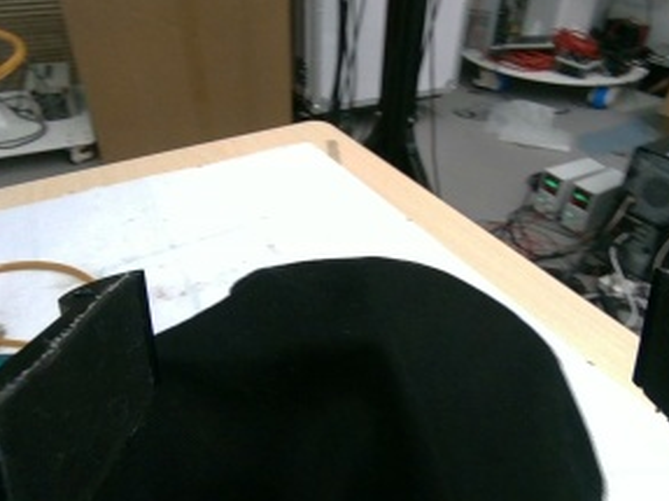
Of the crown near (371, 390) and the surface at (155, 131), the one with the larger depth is the surface at (155, 131).
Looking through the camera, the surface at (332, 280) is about 13.2 cm away.
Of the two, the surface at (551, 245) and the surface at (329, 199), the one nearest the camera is the surface at (329, 199).
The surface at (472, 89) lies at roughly 275.9 cm from the camera.
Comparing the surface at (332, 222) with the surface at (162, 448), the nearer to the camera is the surface at (162, 448).
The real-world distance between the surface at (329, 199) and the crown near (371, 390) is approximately 39.5 cm.
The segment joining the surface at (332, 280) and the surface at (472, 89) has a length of 287.1 cm.
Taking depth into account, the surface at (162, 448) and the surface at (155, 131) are 192.5 cm apart.
